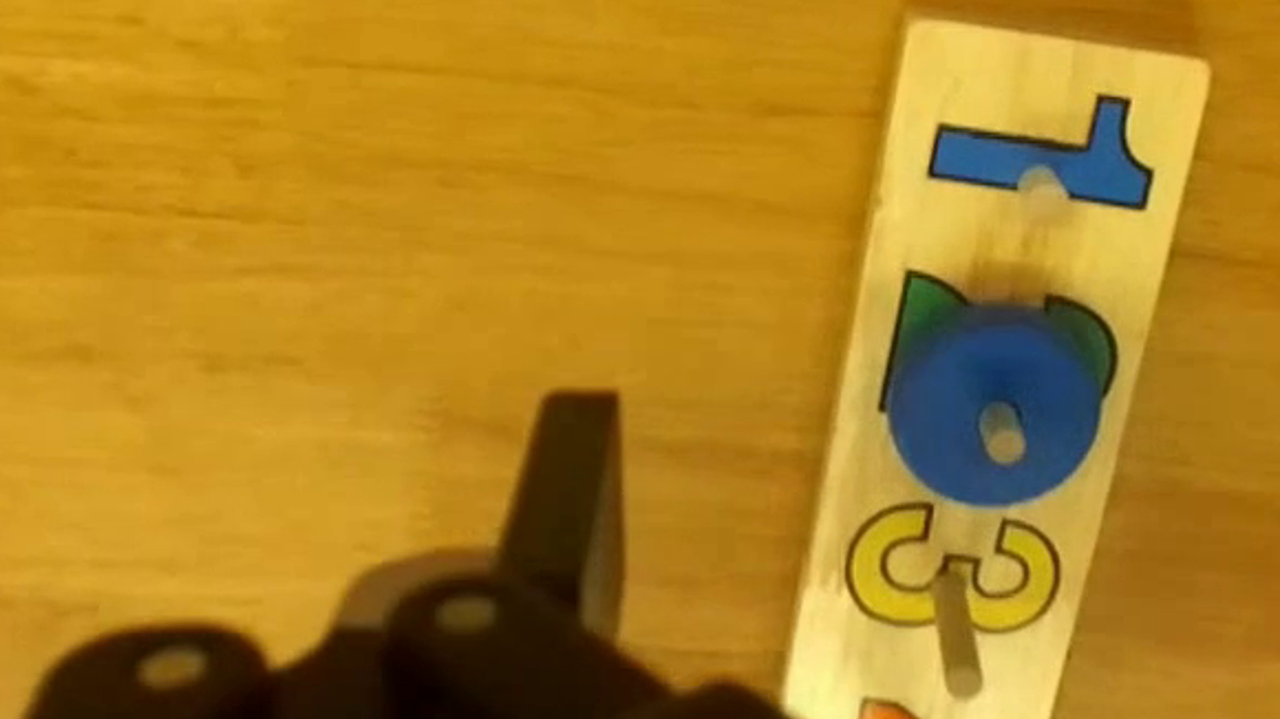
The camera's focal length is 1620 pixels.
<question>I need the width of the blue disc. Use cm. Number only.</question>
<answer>3.8</answer>
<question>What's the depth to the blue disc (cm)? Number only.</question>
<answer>29.0</answer>
